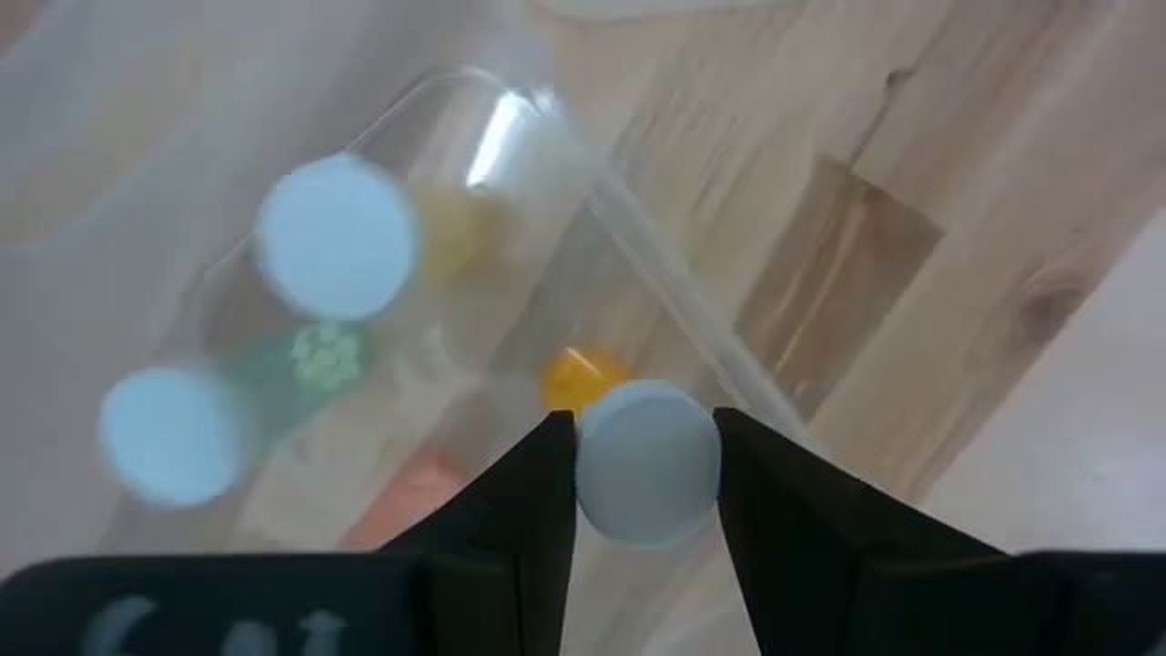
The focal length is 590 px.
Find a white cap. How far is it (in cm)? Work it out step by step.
Location: (649, 438)
Endpoints: (648, 381), (648, 547)
Size in the image = 547 - 381 = 166 px
True size: about 2.5 cm
Distance = focal length * true size / size in the image = 590 * 2.5 / 166 = 8.9 cm
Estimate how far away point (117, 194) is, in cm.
16.0
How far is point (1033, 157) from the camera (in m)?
0.150
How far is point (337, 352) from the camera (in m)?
0.162
